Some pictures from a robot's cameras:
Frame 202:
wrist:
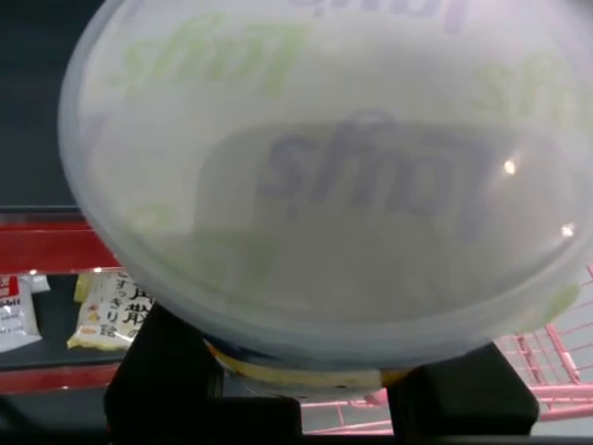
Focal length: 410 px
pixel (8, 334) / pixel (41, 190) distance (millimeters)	435
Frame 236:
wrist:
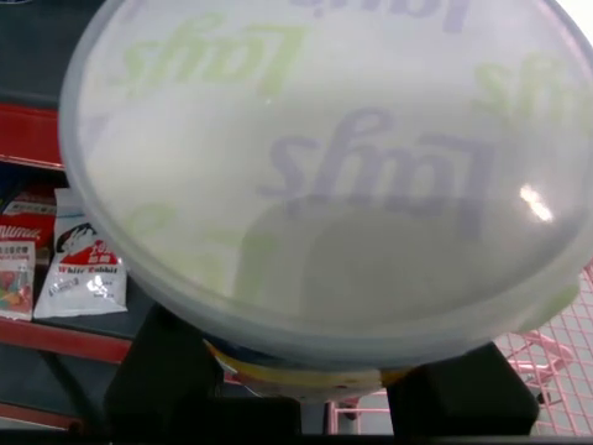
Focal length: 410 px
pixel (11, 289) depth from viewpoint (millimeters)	579
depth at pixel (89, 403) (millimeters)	878
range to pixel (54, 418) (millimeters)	857
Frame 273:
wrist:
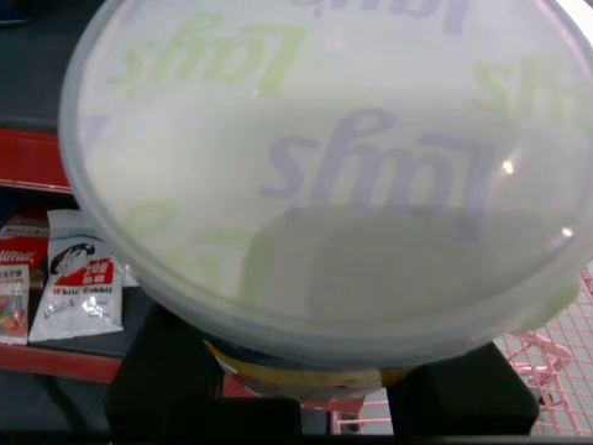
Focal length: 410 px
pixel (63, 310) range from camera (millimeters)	581
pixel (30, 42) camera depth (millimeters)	333
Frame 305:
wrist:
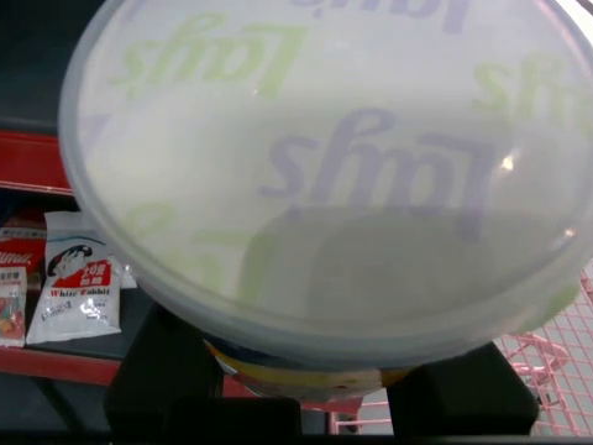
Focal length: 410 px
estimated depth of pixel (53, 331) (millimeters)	570
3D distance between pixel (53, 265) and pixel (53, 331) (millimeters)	105
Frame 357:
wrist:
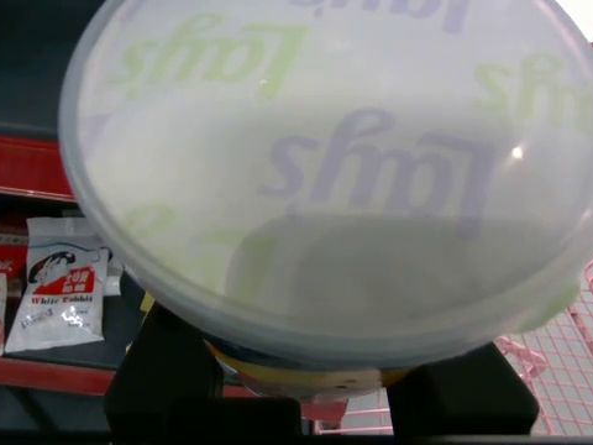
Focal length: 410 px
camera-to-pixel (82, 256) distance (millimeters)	617
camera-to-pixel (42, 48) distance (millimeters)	337
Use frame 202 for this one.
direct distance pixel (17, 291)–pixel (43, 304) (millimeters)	44
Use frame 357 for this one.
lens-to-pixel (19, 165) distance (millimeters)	246
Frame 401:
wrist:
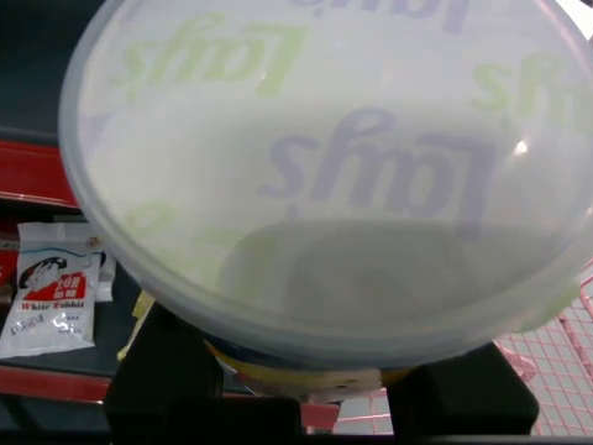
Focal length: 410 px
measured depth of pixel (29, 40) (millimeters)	351
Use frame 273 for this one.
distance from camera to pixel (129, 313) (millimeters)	612
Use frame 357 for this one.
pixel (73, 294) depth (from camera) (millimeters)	587
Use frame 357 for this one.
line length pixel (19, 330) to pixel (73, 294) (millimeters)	88
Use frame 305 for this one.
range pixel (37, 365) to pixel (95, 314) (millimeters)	110
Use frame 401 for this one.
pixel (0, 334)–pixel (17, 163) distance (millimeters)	454
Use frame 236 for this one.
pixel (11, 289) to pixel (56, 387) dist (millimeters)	431
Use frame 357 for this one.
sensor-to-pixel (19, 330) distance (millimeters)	559
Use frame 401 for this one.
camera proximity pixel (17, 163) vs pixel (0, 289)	pixel (17, 163)
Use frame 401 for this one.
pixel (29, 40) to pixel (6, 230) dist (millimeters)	437
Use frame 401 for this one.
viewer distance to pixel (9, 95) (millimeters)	285
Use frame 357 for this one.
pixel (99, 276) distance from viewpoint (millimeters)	607
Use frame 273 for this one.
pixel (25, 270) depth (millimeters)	594
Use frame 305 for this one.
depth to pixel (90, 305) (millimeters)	588
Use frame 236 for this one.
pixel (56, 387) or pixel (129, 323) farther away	pixel (56, 387)
